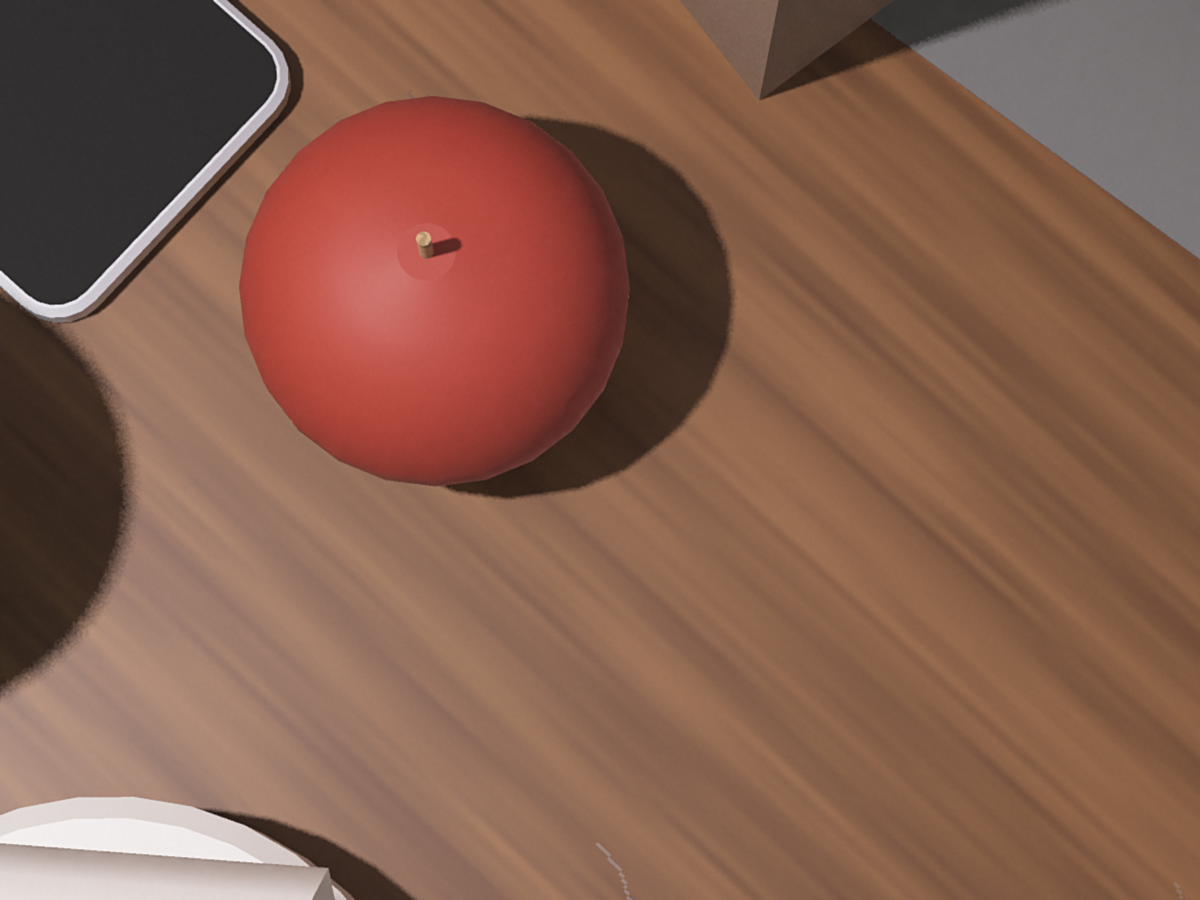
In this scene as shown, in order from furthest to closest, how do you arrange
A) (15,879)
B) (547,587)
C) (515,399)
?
(547,587)
(515,399)
(15,879)

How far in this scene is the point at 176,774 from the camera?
0.612m

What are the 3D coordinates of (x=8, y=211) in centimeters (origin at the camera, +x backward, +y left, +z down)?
(-62.1, 11.4, -4.6)

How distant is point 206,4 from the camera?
0.628 metres

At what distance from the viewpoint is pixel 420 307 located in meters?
0.561

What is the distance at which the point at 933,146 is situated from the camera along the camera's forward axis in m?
0.632

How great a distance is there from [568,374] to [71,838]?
121 millimetres

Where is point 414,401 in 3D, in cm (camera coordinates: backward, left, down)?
(-56.6, 3.2, -0.8)

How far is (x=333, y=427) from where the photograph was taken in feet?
1.887

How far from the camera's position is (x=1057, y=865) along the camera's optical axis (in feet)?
2.001

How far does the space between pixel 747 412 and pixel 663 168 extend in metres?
0.051

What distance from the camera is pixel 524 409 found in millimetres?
572

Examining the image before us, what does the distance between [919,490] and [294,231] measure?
5.30 inches

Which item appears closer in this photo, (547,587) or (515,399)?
(515,399)

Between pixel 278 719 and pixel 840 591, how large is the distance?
11.0cm

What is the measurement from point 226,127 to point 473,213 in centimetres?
8.1

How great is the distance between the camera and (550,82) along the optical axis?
0.634 metres

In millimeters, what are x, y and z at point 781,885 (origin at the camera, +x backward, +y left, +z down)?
(-609, -34, 82)

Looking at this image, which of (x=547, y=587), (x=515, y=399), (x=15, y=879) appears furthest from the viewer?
(x=547, y=587)

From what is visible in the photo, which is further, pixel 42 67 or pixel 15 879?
pixel 42 67

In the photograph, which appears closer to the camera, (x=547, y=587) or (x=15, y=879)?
(x=15, y=879)

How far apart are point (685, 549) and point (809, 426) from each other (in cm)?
3.4

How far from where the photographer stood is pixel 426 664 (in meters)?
0.616
